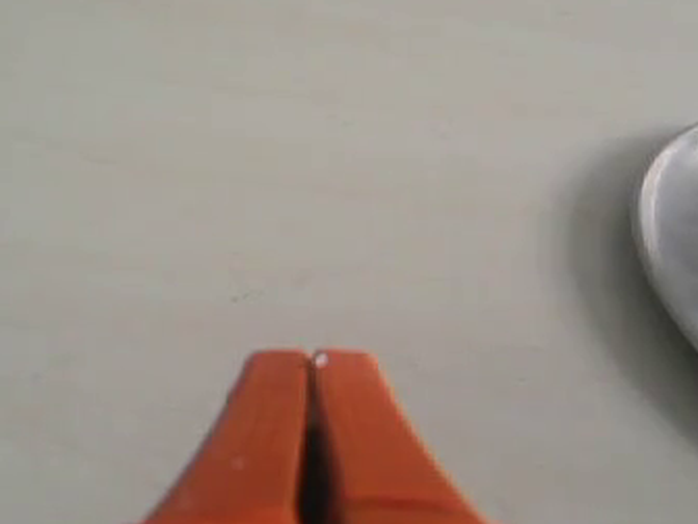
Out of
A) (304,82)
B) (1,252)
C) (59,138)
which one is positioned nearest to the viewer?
(1,252)

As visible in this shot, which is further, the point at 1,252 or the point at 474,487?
the point at 1,252

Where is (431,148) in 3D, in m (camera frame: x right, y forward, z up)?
(0.038, 0.465, 0.052)

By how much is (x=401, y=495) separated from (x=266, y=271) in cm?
30.1

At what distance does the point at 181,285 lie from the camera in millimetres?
373

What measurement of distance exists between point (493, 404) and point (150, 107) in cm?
20.7

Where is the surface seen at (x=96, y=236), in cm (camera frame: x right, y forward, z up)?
(-9.6, 38.5, 1.0)

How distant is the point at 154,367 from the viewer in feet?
1.124

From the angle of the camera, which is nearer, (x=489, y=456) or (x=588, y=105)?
(x=489, y=456)

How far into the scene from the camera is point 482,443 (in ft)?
1.121

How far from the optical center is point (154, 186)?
1.354ft

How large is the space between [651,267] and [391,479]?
1.092 ft

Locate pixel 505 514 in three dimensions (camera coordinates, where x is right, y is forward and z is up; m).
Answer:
(0.047, 0.323, -0.076)

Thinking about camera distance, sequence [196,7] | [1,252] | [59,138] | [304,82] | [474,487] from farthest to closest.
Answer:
1. [196,7]
2. [304,82]
3. [59,138]
4. [1,252]
5. [474,487]

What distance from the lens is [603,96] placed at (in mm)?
526

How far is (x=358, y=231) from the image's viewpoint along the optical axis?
412mm

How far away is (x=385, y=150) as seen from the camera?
18.03 inches

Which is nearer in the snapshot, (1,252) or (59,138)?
(1,252)

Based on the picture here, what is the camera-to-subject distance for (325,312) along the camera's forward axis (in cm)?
37.4

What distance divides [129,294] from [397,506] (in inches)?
11.44

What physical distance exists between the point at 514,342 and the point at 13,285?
180mm

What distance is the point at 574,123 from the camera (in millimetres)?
502

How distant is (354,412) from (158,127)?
0.361m
